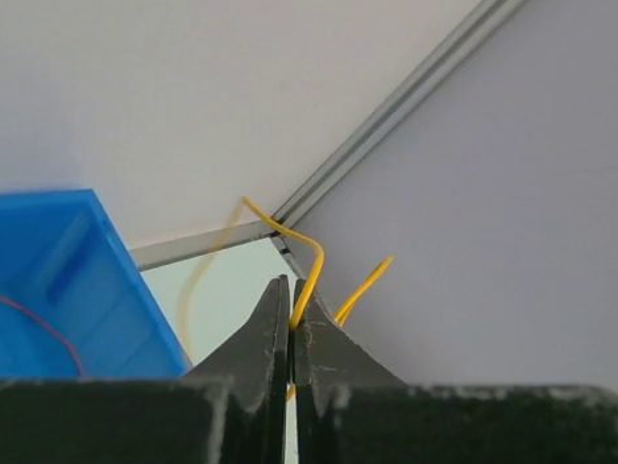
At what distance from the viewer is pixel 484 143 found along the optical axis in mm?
617

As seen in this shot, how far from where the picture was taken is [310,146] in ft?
2.06

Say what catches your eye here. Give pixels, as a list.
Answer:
- yellow wire (315, 265)

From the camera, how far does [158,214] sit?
52.6 centimetres

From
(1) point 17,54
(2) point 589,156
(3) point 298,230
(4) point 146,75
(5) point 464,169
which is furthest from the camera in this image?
(3) point 298,230

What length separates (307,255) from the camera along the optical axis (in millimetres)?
759

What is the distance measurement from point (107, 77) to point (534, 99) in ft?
1.53

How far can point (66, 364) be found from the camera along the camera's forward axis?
0.41 m

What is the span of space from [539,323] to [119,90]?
52.7 centimetres

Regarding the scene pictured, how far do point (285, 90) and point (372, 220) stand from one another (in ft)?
0.94

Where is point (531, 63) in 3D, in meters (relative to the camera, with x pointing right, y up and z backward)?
(0.249, 0.188, -0.577)

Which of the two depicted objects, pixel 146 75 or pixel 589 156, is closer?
pixel 146 75

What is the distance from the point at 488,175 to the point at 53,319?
1.615ft

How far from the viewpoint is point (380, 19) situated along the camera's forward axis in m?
0.47

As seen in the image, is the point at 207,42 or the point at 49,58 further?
the point at 207,42

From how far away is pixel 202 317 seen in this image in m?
0.55

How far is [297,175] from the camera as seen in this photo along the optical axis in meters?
0.69

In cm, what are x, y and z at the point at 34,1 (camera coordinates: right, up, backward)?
(-13.2, 11.1, -24.3)
